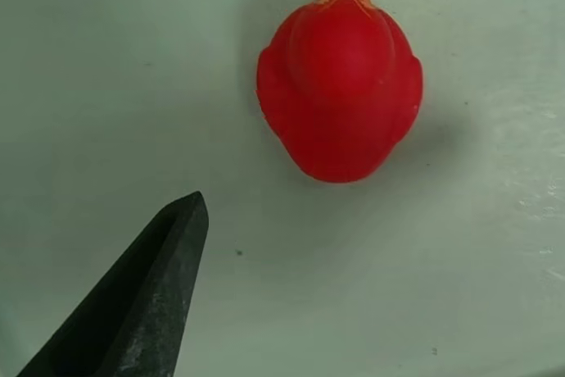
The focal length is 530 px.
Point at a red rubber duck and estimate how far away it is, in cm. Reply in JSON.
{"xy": [340, 80], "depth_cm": 12.5}
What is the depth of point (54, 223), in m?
0.173
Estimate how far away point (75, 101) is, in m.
0.162
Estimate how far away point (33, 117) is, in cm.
16.2
